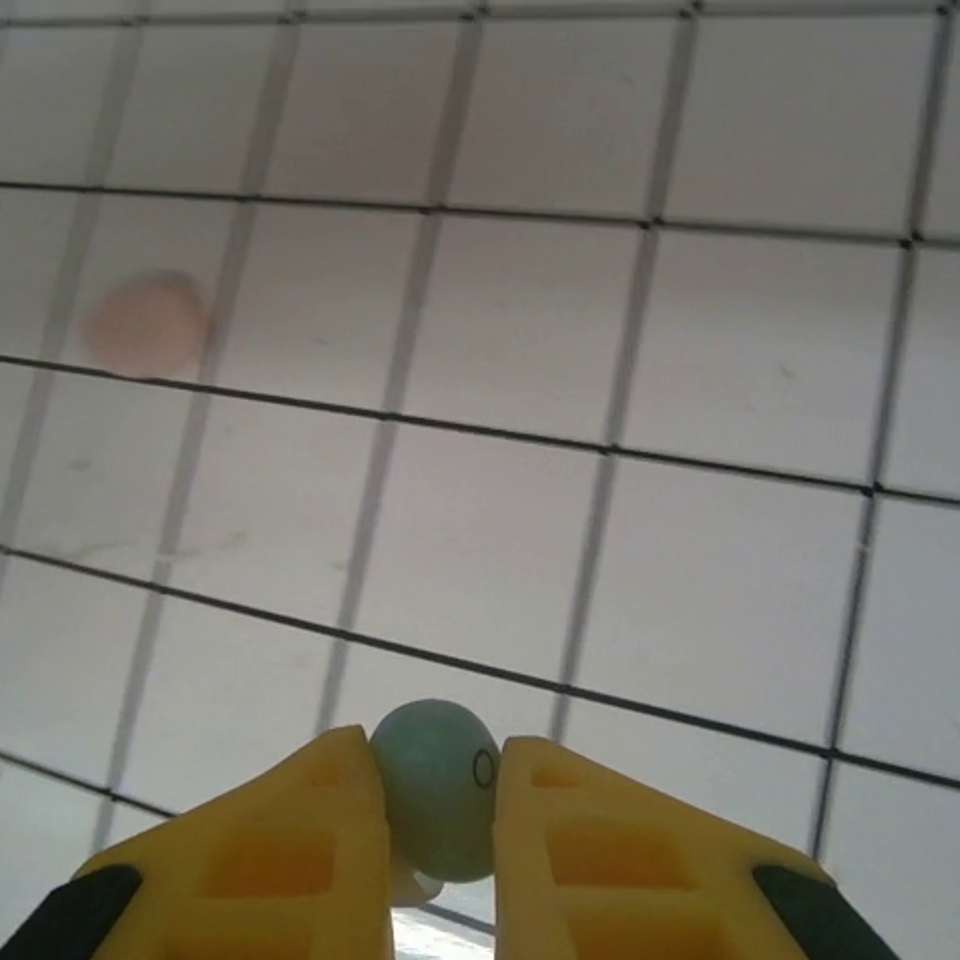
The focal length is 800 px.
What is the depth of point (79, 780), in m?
0.38
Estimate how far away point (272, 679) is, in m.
0.36
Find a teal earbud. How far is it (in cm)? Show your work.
Pixel: (436, 788)
Edges: (423, 698), (467, 882)
Size in pixels = √((467 - 423)² + (882 - 698)²) = 189 px
Physical size ≈ 2.0 cm
Distance = focal length · physical size / size in pixels = 800 · 2.0 / 189 = 8.5 cm
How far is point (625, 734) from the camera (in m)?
0.31
